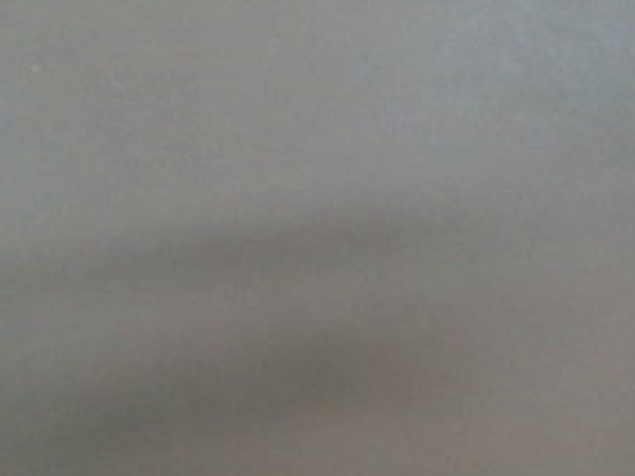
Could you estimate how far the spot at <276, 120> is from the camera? 22.4 in.
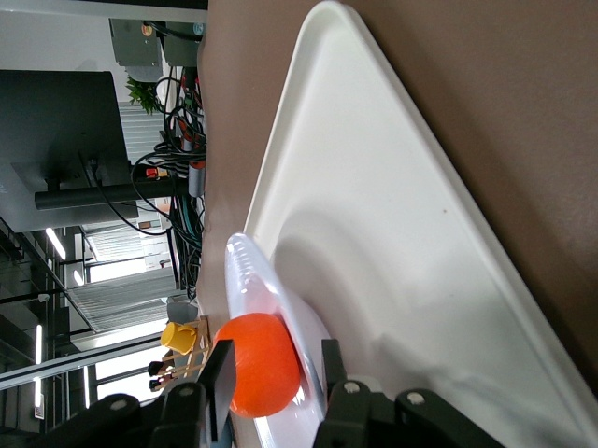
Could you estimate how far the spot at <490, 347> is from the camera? 4.5 in.
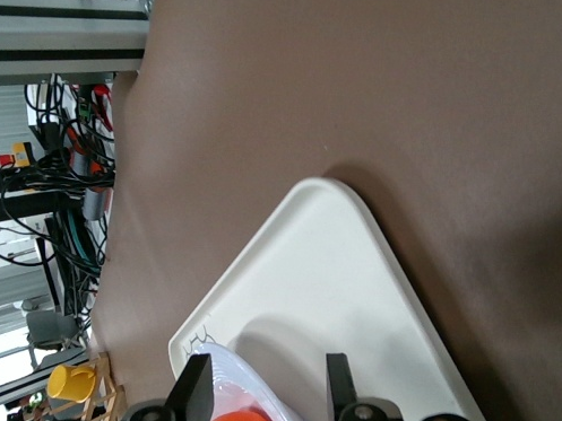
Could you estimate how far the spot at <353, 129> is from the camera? 7.8 in.
